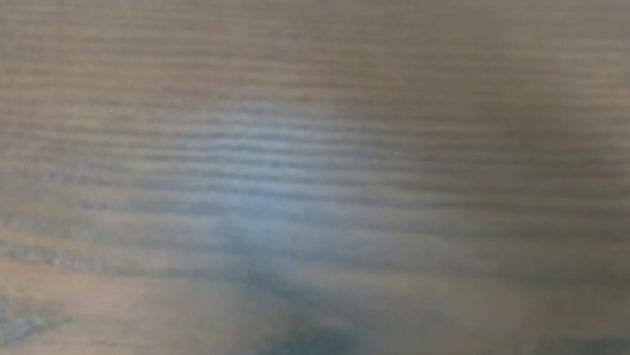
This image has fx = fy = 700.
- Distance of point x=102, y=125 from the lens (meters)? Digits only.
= 0.220
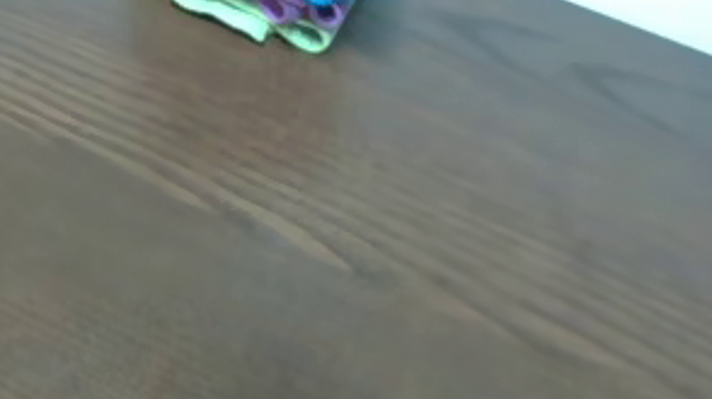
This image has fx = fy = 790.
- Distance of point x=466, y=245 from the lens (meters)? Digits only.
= 0.363
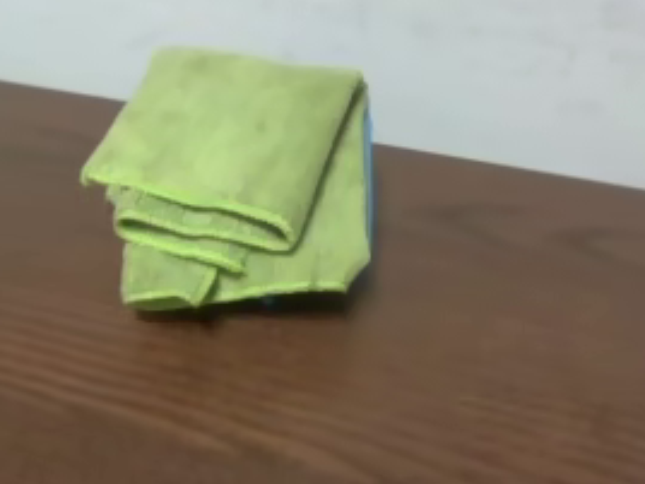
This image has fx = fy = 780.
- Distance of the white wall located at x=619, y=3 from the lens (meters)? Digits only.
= 0.583
